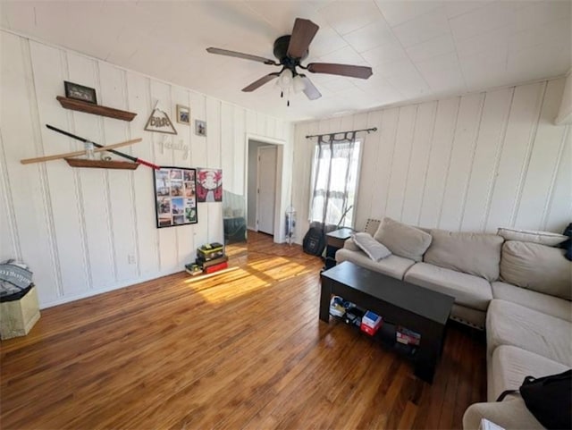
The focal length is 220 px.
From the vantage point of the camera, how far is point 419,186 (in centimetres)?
296

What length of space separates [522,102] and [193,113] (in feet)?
12.4

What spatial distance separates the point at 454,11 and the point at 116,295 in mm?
3865

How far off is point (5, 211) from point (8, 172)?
0.34 m

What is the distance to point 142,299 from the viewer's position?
95.3 inches

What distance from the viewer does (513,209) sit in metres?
2.38

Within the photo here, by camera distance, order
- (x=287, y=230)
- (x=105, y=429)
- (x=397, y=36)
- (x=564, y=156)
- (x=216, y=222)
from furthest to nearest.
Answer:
(x=287, y=230)
(x=216, y=222)
(x=564, y=156)
(x=397, y=36)
(x=105, y=429)

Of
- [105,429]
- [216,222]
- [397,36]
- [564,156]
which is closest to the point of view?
[105,429]

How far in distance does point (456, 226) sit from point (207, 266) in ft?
11.0

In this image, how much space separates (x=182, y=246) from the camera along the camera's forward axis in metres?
3.10

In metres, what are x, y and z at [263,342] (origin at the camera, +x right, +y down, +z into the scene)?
(-0.20, 1.10, 1.87)

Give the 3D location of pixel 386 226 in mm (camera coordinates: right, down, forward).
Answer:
(1357, 157, 2920)

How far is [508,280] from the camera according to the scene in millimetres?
2117

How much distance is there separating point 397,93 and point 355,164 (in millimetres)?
1139

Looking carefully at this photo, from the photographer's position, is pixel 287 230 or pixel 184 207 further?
pixel 287 230

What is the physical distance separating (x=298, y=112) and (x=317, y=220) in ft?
6.28

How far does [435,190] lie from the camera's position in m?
2.84

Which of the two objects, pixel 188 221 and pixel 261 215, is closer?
pixel 188 221

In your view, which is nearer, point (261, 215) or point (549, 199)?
point (549, 199)

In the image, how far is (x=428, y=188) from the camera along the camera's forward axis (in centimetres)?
289

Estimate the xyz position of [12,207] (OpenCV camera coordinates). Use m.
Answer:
(-2.42, -0.06, 1.91)

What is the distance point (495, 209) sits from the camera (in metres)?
2.47

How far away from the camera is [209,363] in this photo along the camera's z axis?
1648mm
